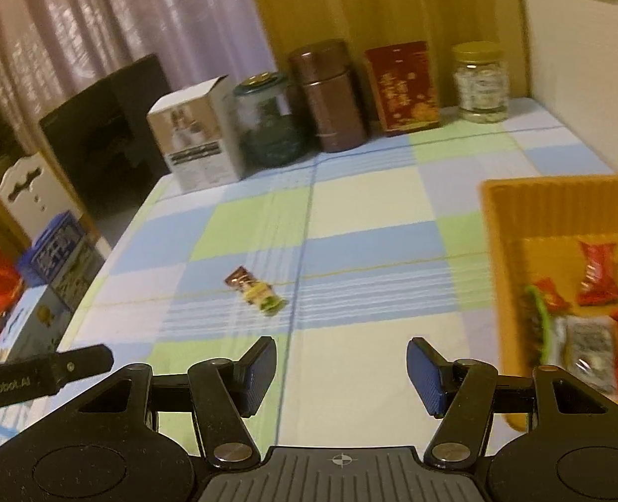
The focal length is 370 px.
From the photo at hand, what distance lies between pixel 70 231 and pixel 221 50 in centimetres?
99.9

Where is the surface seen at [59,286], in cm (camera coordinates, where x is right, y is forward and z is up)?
(-68.7, 85.6, -9.4)

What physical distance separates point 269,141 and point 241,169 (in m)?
0.082

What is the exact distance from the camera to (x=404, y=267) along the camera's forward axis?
404mm

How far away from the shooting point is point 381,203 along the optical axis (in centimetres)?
51.2

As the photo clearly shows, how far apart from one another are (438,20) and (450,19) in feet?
0.084

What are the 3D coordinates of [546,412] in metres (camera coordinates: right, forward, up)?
(0.048, 0.060, -0.034)

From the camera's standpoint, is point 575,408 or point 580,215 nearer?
point 575,408

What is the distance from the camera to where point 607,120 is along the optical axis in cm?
39.3

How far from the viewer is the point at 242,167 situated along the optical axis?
0.706m

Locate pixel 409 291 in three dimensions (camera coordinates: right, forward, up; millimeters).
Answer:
(104, 377, -42)

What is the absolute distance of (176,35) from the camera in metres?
1.369

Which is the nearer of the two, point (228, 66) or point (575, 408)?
point (575, 408)

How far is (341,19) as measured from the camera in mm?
603

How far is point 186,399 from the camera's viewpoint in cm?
8.5

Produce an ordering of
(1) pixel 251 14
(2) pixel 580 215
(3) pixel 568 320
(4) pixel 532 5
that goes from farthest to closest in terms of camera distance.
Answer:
(1) pixel 251 14, (4) pixel 532 5, (2) pixel 580 215, (3) pixel 568 320

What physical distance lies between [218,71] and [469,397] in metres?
1.696

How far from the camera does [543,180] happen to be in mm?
338

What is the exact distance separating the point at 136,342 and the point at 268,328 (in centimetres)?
19.1

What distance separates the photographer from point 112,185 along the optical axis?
0.963 meters

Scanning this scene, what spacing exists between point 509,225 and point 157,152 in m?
0.834

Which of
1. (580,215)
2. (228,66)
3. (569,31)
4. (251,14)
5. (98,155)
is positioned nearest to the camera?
(580,215)

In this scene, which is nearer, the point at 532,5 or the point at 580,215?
the point at 580,215
